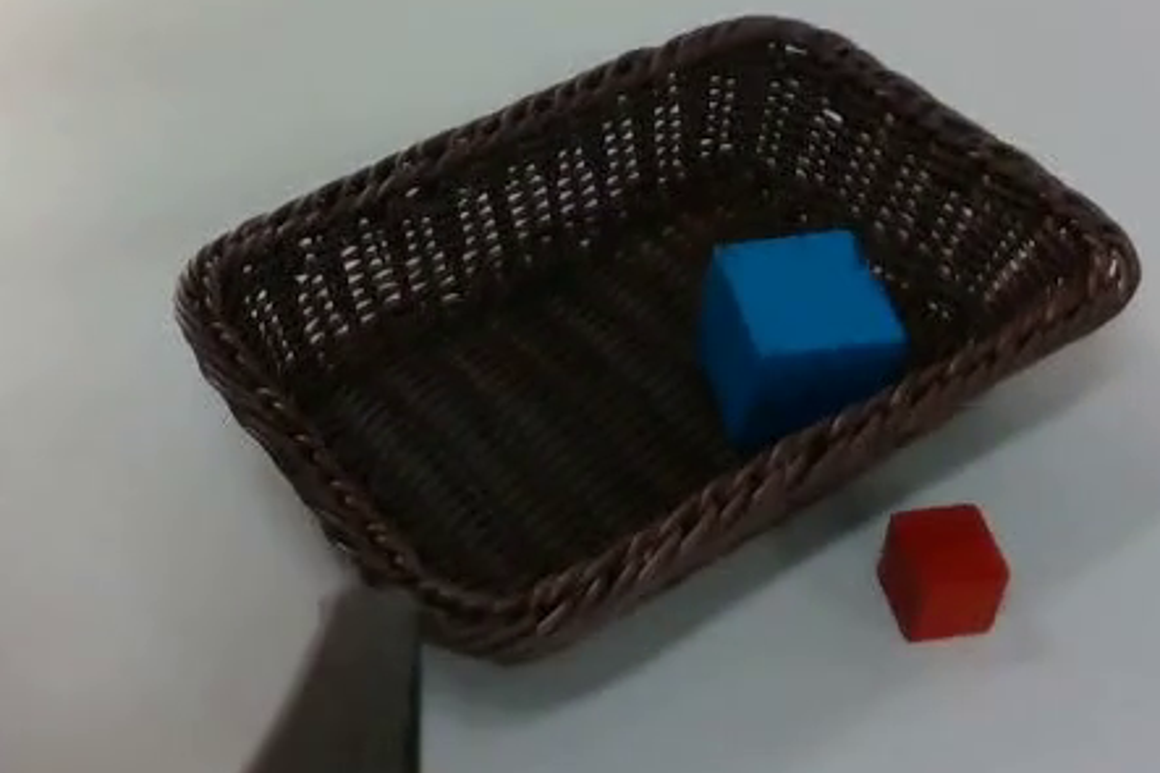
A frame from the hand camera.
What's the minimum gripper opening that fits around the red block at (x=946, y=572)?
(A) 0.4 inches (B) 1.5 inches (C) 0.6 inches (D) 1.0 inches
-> (B) 1.5 inches
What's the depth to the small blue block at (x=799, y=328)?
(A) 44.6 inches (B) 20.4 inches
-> (B) 20.4 inches
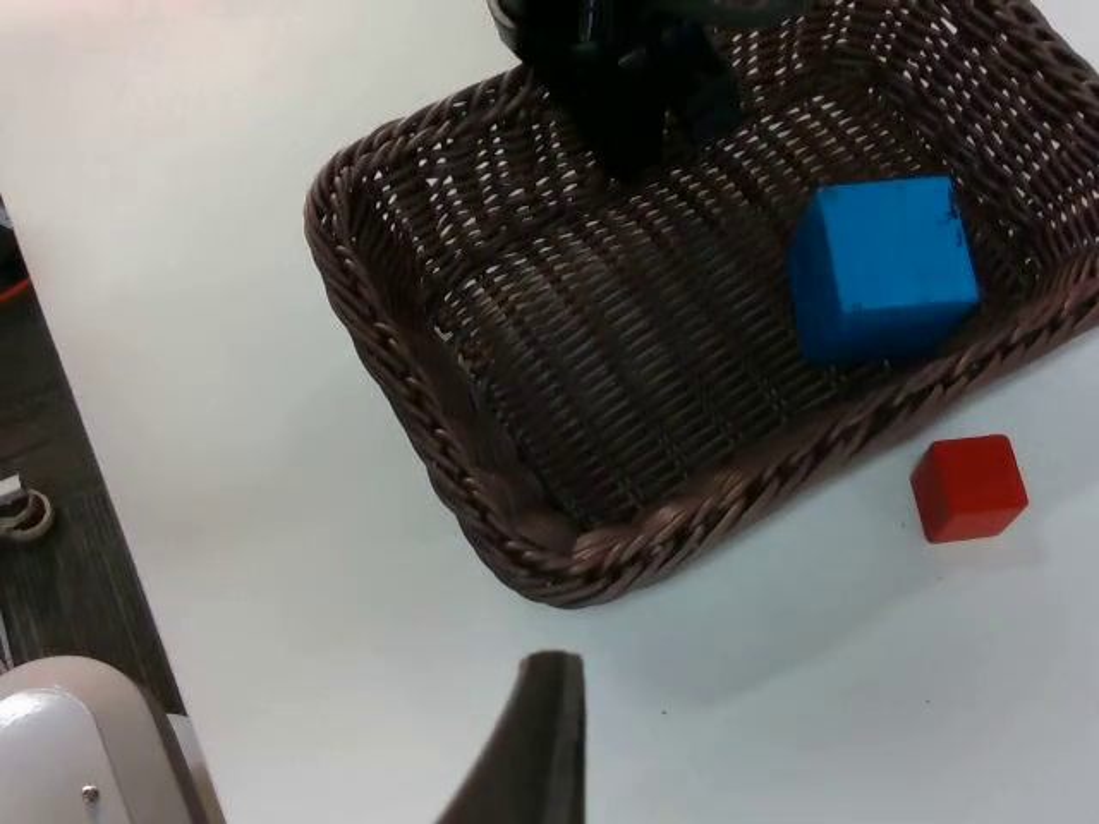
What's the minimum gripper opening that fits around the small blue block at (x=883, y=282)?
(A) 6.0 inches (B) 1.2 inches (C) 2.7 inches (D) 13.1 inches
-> (C) 2.7 inches
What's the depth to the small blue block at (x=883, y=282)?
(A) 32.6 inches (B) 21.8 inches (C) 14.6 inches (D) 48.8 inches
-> (C) 14.6 inches
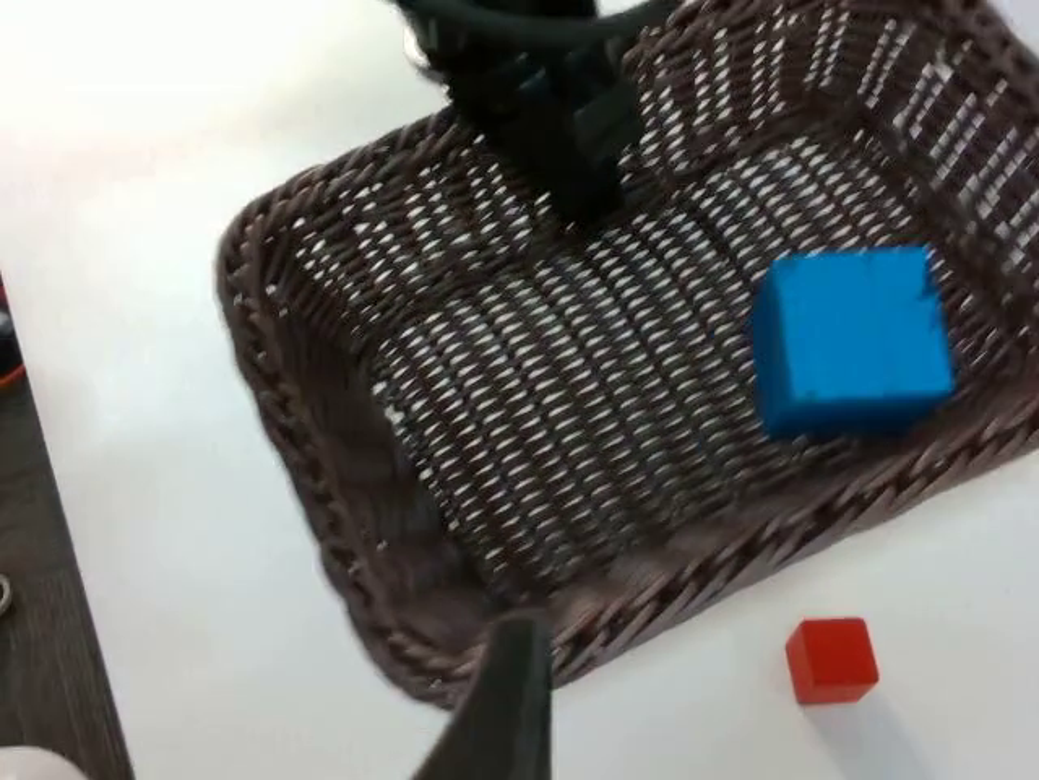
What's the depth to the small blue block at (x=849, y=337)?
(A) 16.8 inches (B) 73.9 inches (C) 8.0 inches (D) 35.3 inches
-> (A) 16.8 inches
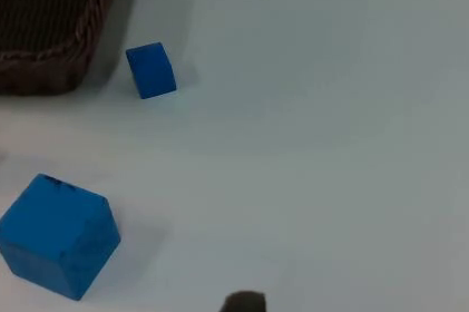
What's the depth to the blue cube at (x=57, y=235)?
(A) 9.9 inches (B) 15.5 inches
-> (B) 15.5 inches
